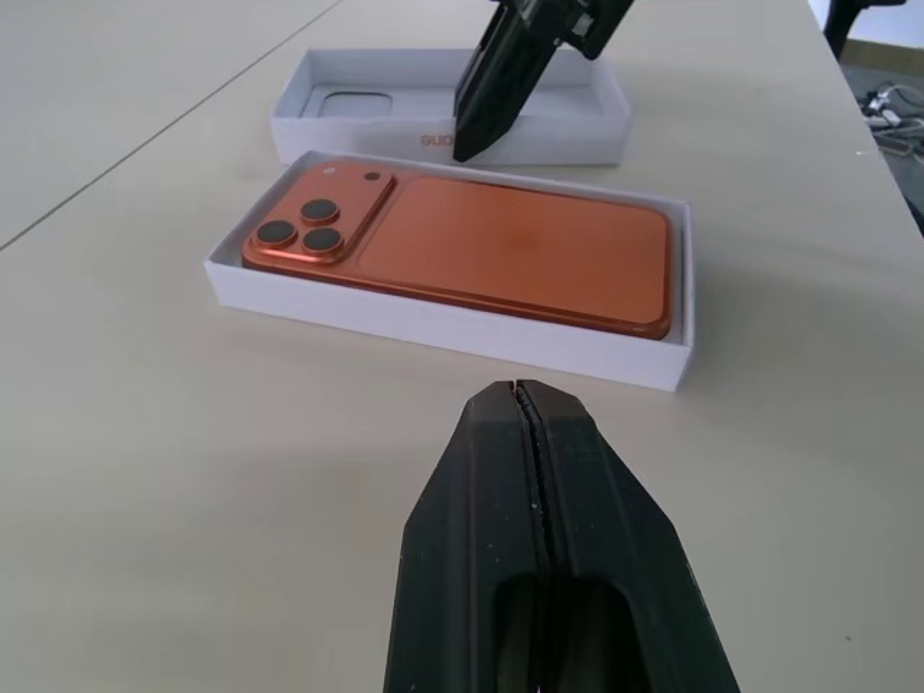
range the phone seen at (617, 260) to the white box seen at (588, 352) = 1.6 inches.
the white box seen at (588, 352) long side = 6.9 inches.
